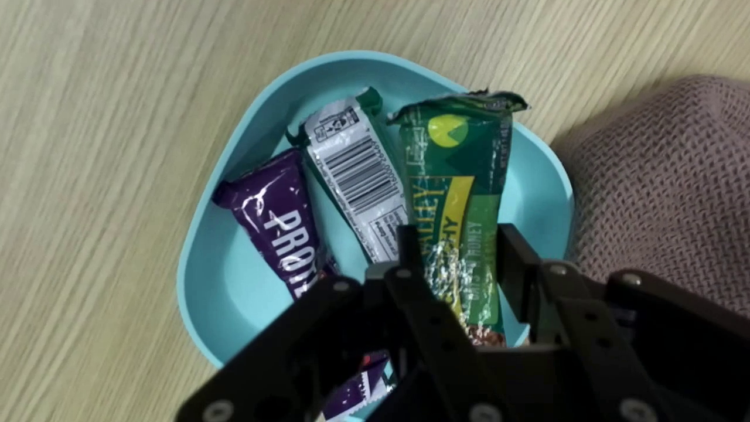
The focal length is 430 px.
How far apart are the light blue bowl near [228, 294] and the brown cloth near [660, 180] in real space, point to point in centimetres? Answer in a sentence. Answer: A straight line from the light blue bowl near [228, 294] to the brown cloth near [660, 180] would be 23.2 centimetres long.
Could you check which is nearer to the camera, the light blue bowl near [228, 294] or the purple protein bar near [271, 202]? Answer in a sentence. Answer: In this photo, of the light blue bowl near [228, 294] and the purple protein bar near [271, 202], the one closer to the camera is the purple protein bar.
